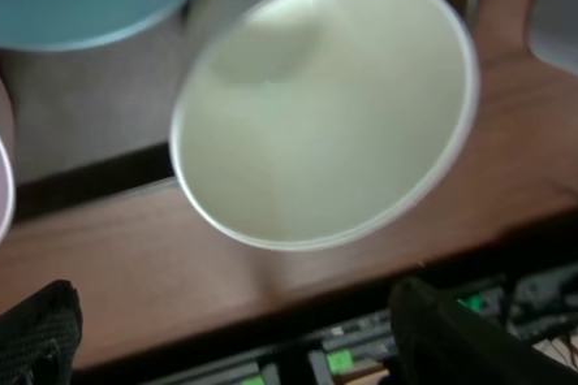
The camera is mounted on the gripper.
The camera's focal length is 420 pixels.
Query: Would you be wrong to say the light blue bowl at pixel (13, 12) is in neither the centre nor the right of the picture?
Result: no
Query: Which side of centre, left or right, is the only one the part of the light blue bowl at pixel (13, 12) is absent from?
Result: right
